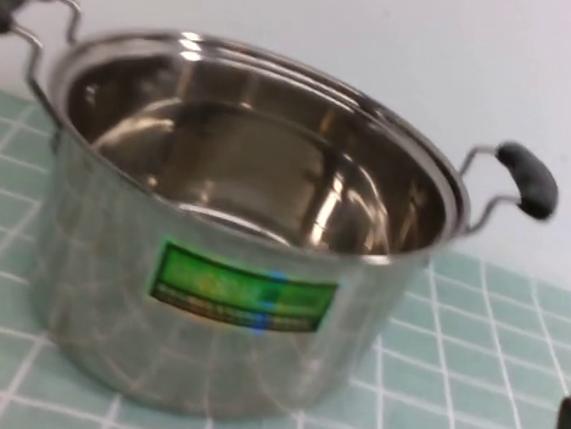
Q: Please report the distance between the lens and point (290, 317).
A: 0.347 meters
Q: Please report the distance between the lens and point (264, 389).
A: 0.381 meters
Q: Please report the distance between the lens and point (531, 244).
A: 0.648 meters
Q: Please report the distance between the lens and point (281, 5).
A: 0.570 meters
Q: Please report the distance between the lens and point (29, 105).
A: 0.609 meters
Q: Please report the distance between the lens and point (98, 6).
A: 0.583 meters
